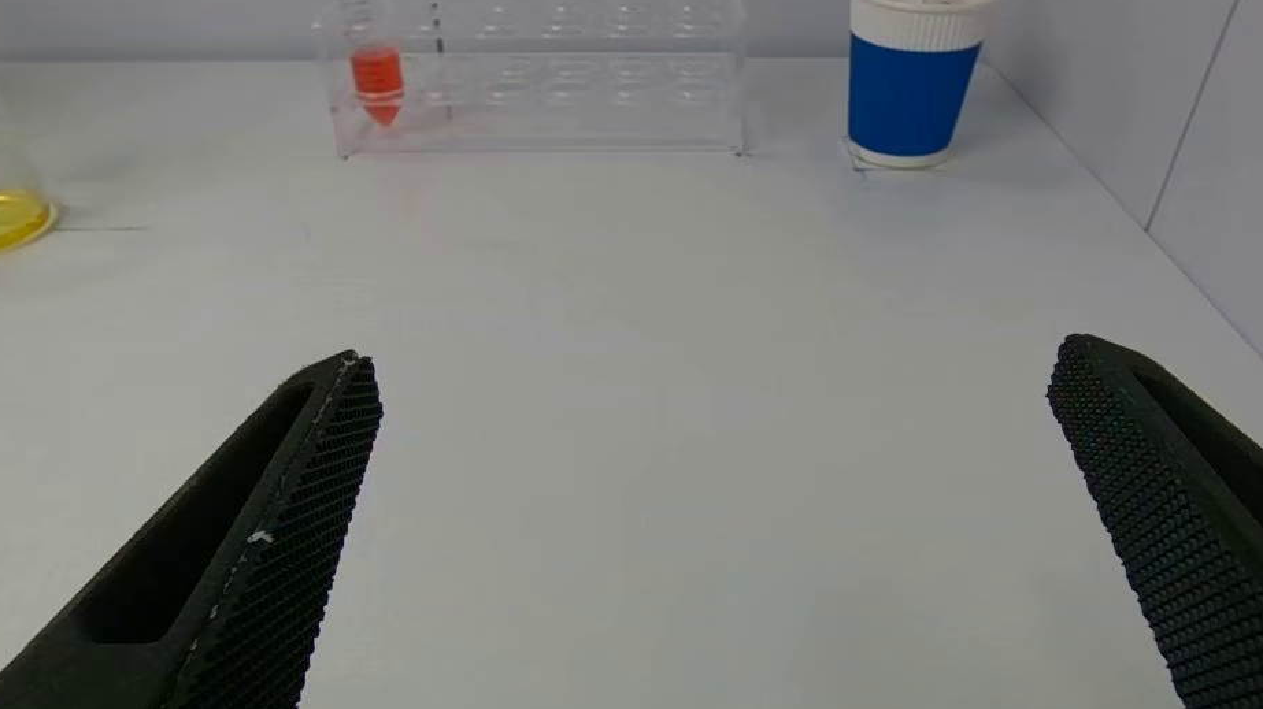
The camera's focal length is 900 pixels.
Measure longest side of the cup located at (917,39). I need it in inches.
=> 3.5 in
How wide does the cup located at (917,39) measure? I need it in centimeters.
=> 6.3 cm
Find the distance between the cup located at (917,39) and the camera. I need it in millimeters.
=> 449 mm
